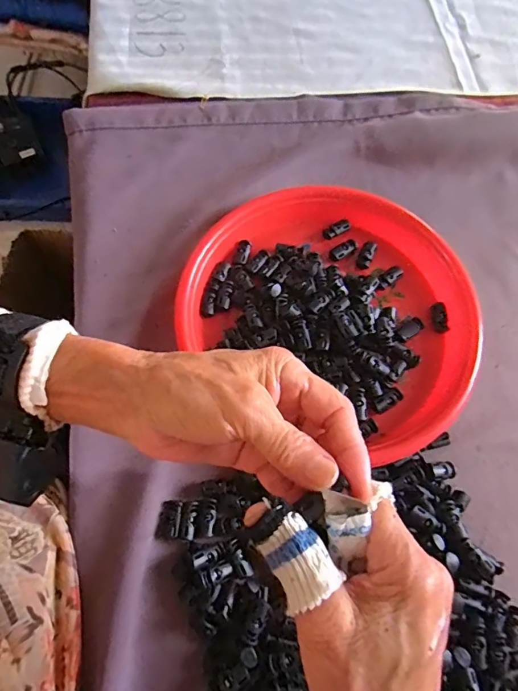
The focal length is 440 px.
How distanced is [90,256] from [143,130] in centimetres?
15.9

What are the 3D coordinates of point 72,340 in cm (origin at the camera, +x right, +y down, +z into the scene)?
(-9.9, -0.3, 23.3)

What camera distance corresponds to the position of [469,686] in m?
0.29

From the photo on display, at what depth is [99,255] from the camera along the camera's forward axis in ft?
1.38

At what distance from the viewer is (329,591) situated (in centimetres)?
17.8

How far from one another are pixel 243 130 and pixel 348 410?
14.88 inches

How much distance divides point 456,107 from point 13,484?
0.53 meters

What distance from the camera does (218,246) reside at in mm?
408

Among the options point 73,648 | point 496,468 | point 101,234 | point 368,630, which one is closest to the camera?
point 368,630

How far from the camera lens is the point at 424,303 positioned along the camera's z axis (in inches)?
16.13

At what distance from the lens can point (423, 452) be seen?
0.36m

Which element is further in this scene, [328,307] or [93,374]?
[328,307]

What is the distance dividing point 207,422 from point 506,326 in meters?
0.34

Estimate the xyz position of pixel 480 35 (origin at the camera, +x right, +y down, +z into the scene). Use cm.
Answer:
(27.7, -38.8, 55.2)

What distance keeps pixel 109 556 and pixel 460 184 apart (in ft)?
1.52

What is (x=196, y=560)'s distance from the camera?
0.32 metres

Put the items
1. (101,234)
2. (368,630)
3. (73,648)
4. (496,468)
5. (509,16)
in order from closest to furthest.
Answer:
1. (368,630)
2. (73,648)
3. (496,468)
4. (101,234)
5. (509,16)

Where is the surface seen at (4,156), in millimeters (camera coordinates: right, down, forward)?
(-459, -341, 796)

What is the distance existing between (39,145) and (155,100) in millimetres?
434

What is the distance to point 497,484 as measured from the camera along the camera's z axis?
1.183 feet

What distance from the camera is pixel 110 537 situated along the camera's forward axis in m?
0.32

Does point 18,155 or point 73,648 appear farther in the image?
point 18,155

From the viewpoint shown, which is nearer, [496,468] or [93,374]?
[93,374]
